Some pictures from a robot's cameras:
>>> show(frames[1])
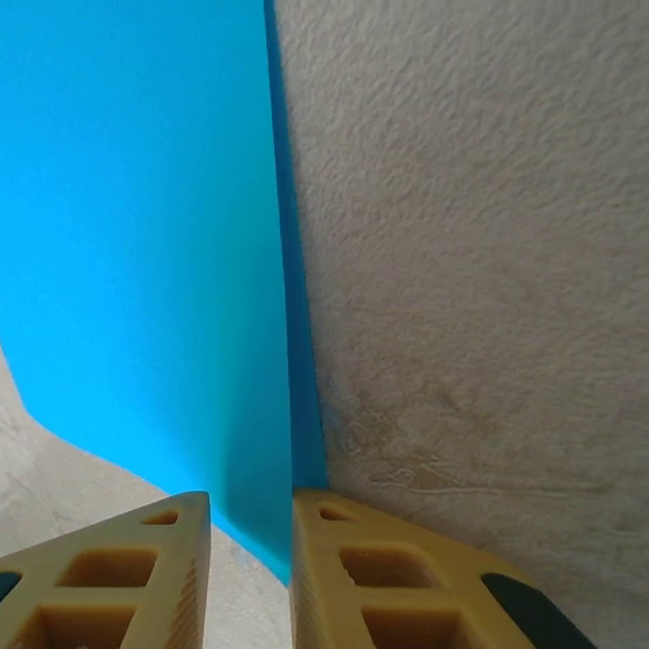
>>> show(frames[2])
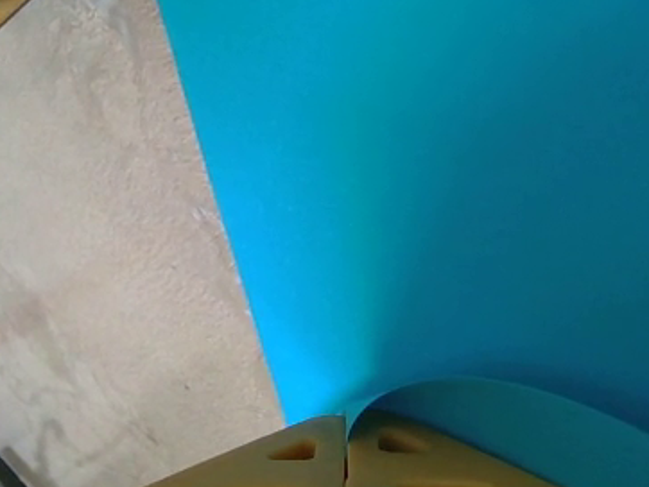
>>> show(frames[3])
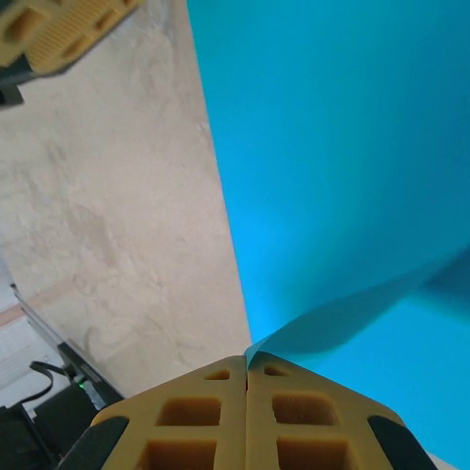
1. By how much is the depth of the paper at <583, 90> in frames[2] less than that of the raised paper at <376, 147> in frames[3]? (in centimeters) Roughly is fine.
3
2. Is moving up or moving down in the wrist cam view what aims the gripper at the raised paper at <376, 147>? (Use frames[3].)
up
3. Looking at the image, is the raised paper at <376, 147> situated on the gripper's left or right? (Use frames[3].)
right
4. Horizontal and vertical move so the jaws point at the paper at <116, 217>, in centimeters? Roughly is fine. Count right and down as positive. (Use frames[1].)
(-2, -5)
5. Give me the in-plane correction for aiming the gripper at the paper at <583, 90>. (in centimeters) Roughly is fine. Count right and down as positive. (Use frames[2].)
(+2, -5)
